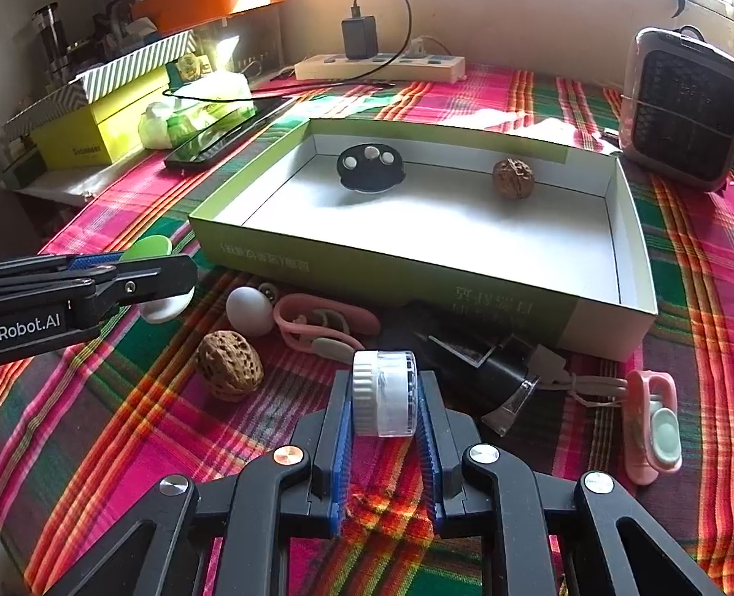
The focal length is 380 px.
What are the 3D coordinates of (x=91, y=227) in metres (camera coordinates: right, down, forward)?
(-0.271, -0.066, 0.294)

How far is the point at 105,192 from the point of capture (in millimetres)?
341

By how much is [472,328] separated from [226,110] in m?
0.409

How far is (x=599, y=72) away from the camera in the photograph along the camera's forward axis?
427 mm

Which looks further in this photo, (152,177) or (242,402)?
(152,177)

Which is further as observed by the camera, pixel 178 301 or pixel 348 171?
pixel 348 171

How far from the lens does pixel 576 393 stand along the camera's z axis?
0.140 meters

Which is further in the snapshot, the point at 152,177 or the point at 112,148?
the point at 112,148

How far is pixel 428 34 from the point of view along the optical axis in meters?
0.512

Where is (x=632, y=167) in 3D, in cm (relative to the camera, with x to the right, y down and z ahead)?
(23.8, -11.6, 26.3)

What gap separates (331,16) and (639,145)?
22.35 inches

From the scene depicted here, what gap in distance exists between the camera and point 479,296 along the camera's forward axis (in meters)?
0.151

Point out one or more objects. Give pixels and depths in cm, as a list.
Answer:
- pink case (653, 428): 10.4 cm
- heater (684, 116): 19.9 cm
- white ball (250, 310): 16.9 cm
- ribbed white lid (383, 395): 10.4 cm
- black round remote (371, 168): 24.8 cm
- power strip (380, 68): 45.5 cm

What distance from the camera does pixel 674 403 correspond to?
0.109 metres

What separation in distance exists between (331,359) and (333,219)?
0.104 m

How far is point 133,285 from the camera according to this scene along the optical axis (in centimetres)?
12.9

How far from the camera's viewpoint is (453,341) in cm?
14.5

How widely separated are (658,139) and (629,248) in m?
0.163
